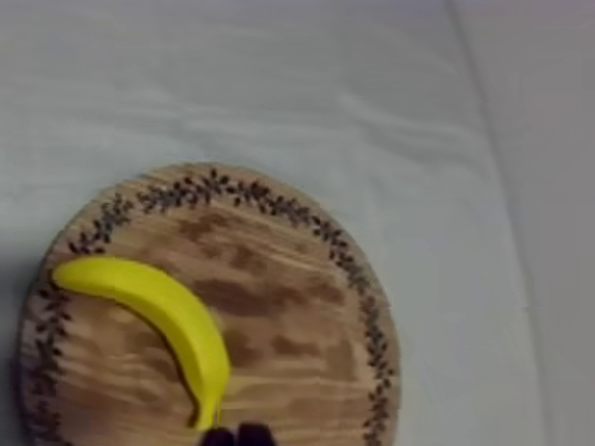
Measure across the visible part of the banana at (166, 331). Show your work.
Real span ≈ 12.4 cm
Endpoints: (94, 257), (225, 391)
Span in pixels = √((225 − 94)² + (391 − 257)²) = 187 px
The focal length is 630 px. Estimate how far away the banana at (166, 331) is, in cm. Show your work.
Depth = focal length × real span ÷ span in pixels = 630 × 12.4 ÷ 187 = 41.8 cm
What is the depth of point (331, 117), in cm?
53.9
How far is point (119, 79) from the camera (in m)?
0.444
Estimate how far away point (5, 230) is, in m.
0.385
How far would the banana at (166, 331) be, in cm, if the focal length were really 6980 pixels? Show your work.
Depth = focal length × real span ÷ span in pixels = 6980 × 12.4 ÷ 187 = 462.8 cm
